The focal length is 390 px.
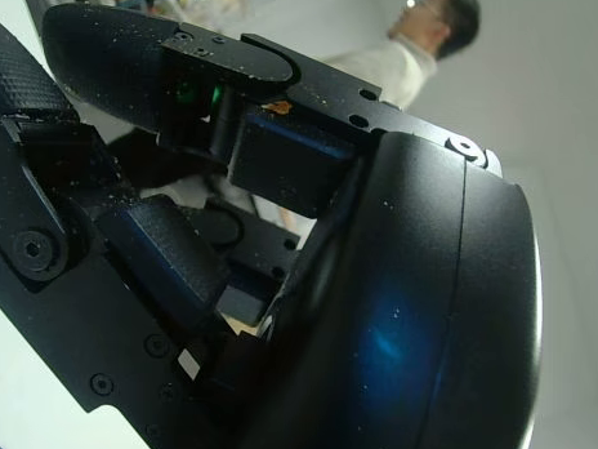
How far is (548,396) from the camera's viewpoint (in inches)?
86.44

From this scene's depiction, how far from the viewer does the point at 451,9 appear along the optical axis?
1221mm

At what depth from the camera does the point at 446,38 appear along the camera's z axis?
1.25m

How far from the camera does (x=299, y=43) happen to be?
3.67 metres

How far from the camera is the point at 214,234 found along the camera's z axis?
11.8cm
